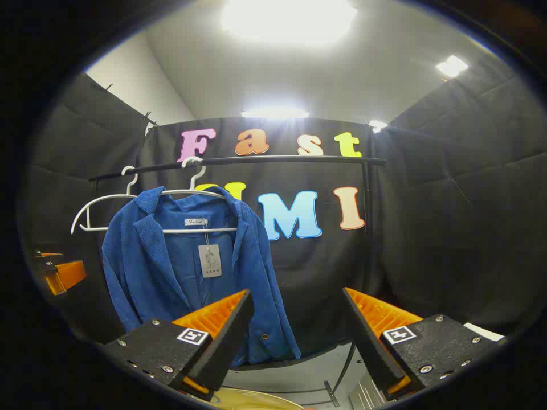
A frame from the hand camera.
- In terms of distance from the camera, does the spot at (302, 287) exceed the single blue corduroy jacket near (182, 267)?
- Yes.
